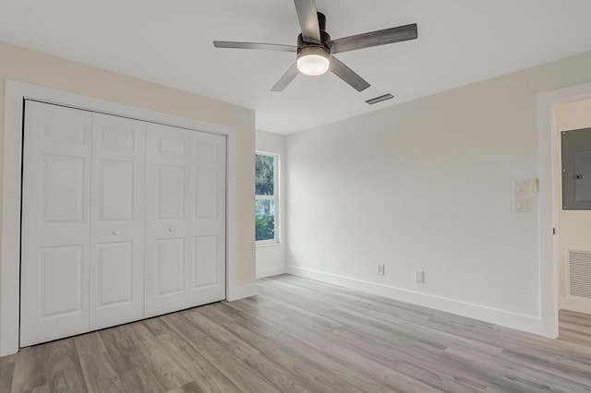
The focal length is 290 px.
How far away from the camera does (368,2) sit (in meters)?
1.86

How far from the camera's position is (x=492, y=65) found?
269 centimetres

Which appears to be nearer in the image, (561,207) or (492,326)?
(492,326)

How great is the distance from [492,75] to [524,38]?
649 mm

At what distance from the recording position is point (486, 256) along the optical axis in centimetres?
297

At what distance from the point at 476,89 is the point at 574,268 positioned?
7.49ft

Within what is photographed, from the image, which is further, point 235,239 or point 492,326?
point 235,239

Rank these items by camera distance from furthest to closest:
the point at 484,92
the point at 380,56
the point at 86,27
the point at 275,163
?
the point at 275,163 > the point at 484,92 > the point at 380,56 > the point at 86,27

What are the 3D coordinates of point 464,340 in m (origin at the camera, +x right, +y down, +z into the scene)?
(1.46, 1.24, 2.50)

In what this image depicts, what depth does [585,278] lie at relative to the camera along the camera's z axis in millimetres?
3160

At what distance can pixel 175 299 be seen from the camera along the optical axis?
3234 mm

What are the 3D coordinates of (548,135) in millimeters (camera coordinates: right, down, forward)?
(2274, -553, 2619)

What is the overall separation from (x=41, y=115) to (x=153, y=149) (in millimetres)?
931

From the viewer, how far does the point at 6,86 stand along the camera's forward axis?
2336 mm

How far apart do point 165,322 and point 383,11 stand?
330 centimetres

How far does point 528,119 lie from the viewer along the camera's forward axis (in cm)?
273

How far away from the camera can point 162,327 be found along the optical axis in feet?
9.19

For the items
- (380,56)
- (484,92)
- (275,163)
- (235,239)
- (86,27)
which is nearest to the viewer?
(86,27)

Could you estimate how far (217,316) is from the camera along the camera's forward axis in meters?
3.08

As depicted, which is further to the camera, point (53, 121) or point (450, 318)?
point (450, 318)

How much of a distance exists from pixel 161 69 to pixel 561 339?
14.4 feet

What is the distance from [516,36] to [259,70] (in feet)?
6.90

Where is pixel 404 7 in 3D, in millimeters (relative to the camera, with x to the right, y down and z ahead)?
(718, -1239, 1908)
